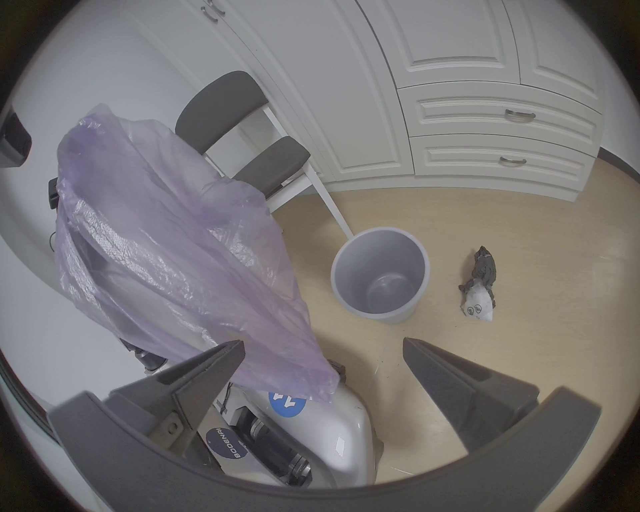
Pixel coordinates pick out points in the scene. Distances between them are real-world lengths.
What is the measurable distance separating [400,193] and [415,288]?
0.480m

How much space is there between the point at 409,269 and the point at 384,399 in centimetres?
40.1

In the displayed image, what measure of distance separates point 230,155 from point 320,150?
1.945 ft

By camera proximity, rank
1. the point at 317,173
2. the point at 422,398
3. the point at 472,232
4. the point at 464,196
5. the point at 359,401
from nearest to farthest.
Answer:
the point at 359,401 → the point at 422,398 → the point at 472,232 → the point at 464,196 → the point at 317,173

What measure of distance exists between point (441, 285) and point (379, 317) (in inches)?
12.83

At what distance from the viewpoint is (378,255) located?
1.671 feet

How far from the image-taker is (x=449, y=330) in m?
0.415

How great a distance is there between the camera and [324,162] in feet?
2.608

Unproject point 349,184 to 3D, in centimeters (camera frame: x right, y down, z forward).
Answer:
(15.9, -39.0, 88.6)

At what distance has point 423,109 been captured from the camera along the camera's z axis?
401 mm

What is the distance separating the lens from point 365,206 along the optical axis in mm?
820

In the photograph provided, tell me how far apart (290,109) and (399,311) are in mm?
807

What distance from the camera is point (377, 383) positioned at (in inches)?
17.36

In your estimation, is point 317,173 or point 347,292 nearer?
point 347,292

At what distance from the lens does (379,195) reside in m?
0.814

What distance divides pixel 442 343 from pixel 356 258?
36.6cm

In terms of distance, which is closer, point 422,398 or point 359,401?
point 359,401

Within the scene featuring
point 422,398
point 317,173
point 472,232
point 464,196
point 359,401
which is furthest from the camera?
point 317,173

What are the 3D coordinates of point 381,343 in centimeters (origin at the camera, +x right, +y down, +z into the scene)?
(19.5, 27.6, 50.0)

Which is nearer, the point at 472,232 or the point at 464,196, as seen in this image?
the point at 472,232

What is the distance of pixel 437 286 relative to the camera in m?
0.495

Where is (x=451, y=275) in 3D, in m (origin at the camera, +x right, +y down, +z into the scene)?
(0.433, 0.062, 0.486)

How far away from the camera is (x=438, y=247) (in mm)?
552
